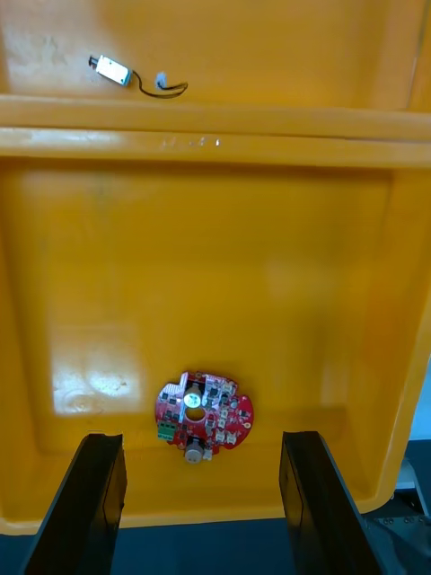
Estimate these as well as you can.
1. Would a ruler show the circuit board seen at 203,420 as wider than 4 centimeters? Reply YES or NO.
YES
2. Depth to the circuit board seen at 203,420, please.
0.327 meters
